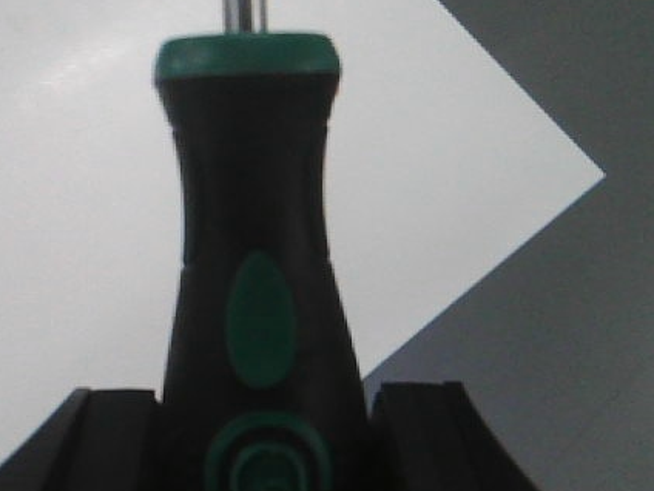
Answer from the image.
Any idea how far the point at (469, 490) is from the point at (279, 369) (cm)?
2.7 centimeters
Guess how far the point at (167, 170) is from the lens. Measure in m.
0.511 meters
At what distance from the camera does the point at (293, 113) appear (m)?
0.102 meters
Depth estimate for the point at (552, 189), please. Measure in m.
0.586 meters
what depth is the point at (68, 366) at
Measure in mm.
438 millimeters
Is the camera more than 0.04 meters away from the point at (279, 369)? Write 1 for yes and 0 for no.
1
